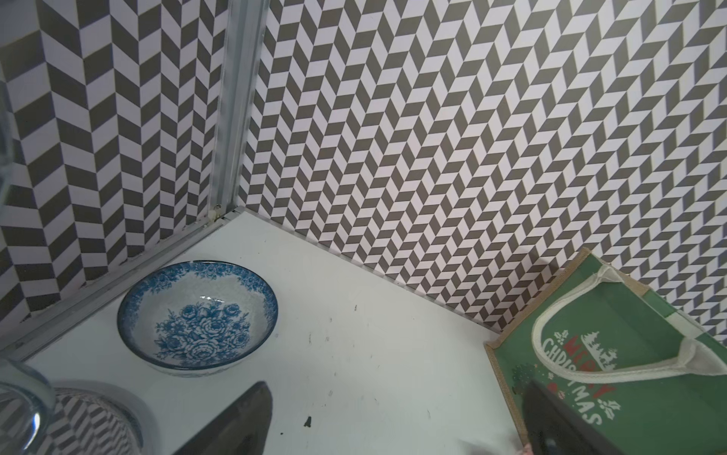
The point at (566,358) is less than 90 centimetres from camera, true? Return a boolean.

true

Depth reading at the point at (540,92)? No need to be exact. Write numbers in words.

thirty-seven centimetres

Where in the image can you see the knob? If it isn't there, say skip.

skip

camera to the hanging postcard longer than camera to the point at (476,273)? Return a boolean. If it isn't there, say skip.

skip

